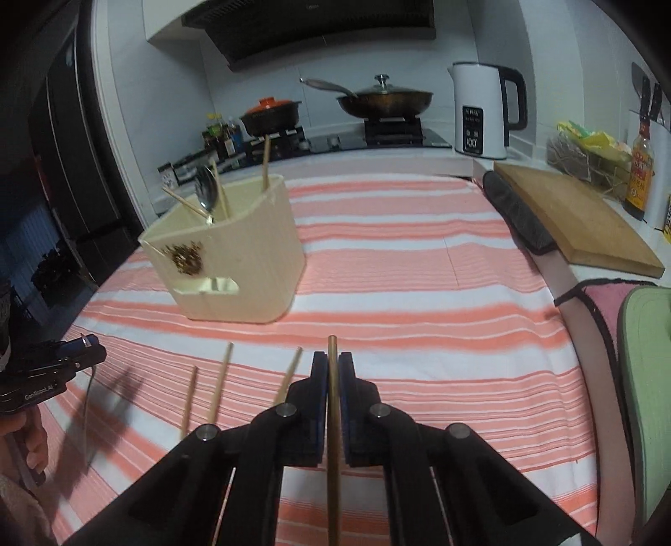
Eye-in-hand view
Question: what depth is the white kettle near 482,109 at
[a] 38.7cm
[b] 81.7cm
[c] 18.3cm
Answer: a

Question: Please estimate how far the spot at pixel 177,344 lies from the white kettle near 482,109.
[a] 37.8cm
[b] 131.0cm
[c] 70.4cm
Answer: c

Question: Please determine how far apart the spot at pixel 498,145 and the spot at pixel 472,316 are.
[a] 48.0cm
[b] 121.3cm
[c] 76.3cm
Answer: a

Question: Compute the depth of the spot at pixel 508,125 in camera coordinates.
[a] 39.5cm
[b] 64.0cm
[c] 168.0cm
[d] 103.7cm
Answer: a

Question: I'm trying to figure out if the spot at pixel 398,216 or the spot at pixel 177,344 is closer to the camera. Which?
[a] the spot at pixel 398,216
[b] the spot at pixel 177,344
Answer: b

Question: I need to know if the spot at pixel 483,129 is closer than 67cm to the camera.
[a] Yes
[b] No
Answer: a

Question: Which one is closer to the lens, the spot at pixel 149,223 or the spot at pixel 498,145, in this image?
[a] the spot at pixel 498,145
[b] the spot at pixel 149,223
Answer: a

